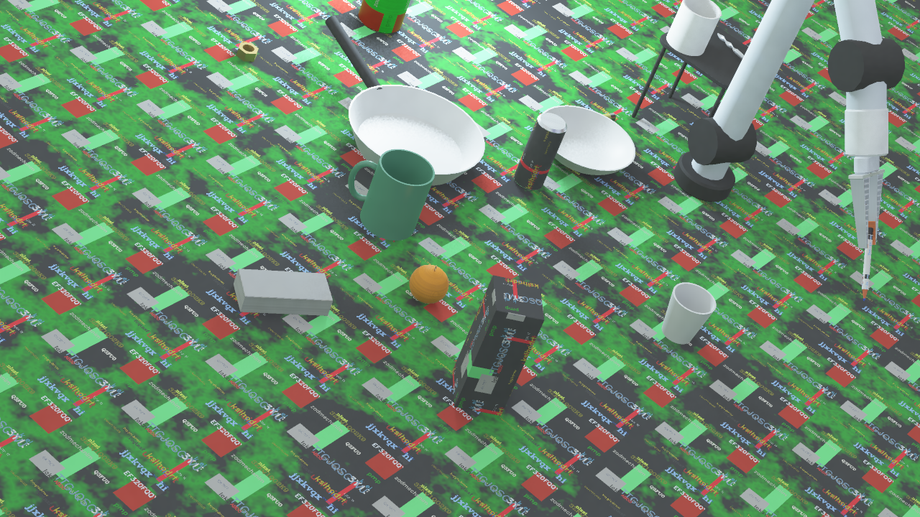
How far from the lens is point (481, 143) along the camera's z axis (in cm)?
320.4

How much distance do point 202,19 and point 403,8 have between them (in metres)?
0.370

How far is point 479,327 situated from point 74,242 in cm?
61.1

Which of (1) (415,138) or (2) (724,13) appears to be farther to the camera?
(2) (724,13)

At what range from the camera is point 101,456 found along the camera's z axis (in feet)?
8.110

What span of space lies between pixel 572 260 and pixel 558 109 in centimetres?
37.2

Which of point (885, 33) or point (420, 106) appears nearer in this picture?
point (420, 106)

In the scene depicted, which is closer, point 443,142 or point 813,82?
point 443,142

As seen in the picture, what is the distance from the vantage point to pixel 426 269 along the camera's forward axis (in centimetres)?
288.2

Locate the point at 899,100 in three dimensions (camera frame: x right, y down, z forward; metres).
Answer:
(0.899, -0.324, 3.852)

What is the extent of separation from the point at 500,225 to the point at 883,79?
660 millimetres

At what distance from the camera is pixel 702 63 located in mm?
3363

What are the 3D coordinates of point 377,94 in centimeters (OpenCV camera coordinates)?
(-14.1, -28.2, 323.4)

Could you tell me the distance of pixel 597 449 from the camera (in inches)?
109.32

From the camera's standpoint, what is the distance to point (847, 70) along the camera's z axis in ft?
9.818

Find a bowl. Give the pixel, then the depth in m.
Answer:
[592,142], 3.376 m

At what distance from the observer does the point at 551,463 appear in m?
2.724

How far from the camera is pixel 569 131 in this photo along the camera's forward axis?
3.373m
